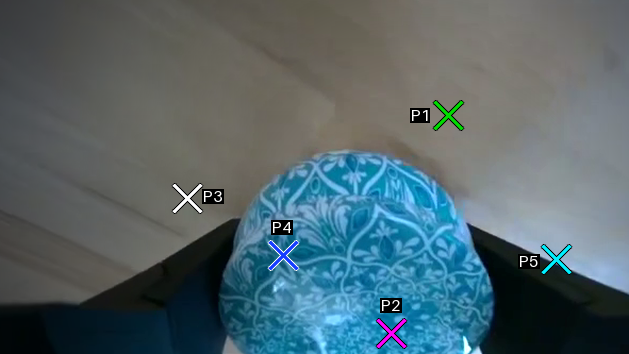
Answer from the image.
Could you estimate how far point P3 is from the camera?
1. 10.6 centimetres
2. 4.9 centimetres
1
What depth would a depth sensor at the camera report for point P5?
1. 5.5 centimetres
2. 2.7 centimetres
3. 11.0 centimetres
3
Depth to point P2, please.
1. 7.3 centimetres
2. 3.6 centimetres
1
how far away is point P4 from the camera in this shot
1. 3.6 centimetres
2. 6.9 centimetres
2
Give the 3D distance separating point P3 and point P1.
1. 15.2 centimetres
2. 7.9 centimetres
2
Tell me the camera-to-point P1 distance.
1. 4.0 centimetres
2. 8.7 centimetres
2
